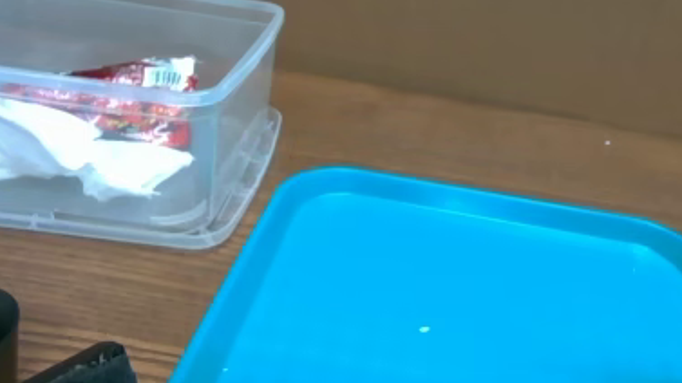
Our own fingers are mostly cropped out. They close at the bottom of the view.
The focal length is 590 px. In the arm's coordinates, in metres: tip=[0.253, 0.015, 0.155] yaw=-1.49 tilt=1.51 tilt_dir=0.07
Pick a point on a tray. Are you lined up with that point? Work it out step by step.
Tray: at (458, 336)
Going straight down, the gripper lands: below the image
Gap right in the image ≈ 0.050 m
Gap up in the image ≈ 0.171 m
Image right, in the arm's axes = (cos(yaw), sin(yaw)) = (cos(-1.49), sin(-1.49)) = (0.081, -0.997)
Image up, in the arm's axes = (-sin(yaw), cos(yaw)) = (0.997, 0.081)
Move = gap right × image right + gap up × image up = 0.050 × (0.081, -0.997) + 0.171 × (0.997, 0.081) = (0.175, -0.036) m
New position = tip + move = (0.253, 0.015) + (0.175, -0.036) = (0.428, -0.021) m
Distance to move = √(0.175² + (-0.036)²) = 0.179 m
Lined up (within 0.02 m)? 0.179 ≥ 0.02, so no
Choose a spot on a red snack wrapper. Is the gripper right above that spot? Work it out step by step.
Red snack wrapper: at (149, 121)
Going straight down, the gripper lands: below the image
Gap right in the image ≈ -0.135 m
Gap up in the image ≈ 0.225 m
Image right, in the arm's axes = (cos(yaw), sin(yaw)) = (cos(-1.49), sin(-1.49)) = (0.081, -0.997)
Image up, in the arm's axes = (-sin(yaw), cos(yaw)) = (0.997, 0.081)
Move = gap right × image right + gap up × image up = -0.135 × (0.081, -0.997) + 0.225 × (0.997, 0.081) = (0.213, 0.153) m
New position = tip + move = (0.253, 0.015) + (0.213, 0.153) = (0.466, 0.168) m
Distance to move = √(0.213² + 0.153²) = 0.262 m
Lined up (within 0.02 m)? 0.262 ≥ 0.02, so no
